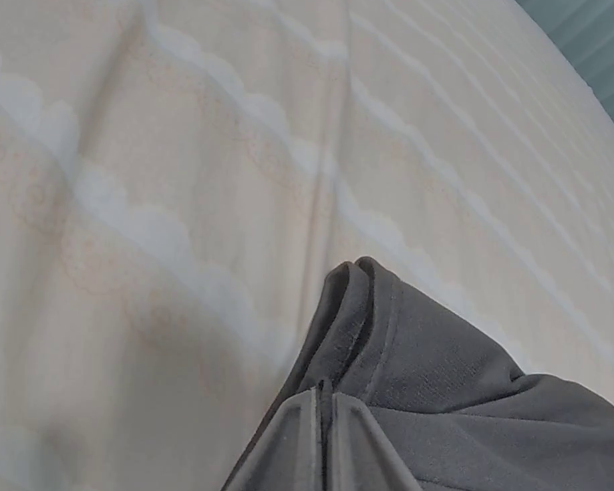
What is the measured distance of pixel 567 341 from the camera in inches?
8.31

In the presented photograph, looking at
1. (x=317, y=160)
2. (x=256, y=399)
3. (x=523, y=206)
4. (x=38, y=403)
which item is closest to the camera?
(x=38, y=403)

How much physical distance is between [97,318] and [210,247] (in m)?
0.04

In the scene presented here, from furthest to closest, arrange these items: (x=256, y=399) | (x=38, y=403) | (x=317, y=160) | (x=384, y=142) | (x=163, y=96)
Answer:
(x=384, y=142), (x=317, y=160), (x=163, y=96), (x=256, y=399), (x=38, y=403)

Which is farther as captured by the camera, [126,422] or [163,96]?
[163,96]

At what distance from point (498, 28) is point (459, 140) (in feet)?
1.40

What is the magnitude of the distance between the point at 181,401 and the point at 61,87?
0.12 m

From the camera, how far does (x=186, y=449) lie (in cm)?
9.0

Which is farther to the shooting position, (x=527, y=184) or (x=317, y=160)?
(x=527, y=184)

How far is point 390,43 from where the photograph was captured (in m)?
0.24

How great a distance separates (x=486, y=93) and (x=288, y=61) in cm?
23.1

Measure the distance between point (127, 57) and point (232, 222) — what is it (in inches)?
3.40

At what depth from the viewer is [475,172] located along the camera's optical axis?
225mm

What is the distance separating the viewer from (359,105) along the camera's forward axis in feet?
0.62

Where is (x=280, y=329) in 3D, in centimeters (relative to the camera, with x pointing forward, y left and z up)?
(11.9, 0.9, -2.9)

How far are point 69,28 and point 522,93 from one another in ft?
1.51

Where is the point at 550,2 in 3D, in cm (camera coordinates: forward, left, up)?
(97.1, -94.2, 93.8)

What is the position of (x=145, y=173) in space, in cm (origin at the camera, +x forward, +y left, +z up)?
(11.5, 5.7, 2.5)

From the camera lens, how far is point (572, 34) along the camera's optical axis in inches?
39.62

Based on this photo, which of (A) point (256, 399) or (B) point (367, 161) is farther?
(B) point (367, 161)

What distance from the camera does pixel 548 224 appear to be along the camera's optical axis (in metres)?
0.26

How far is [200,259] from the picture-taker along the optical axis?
114 mm

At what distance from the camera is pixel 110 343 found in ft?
0.30
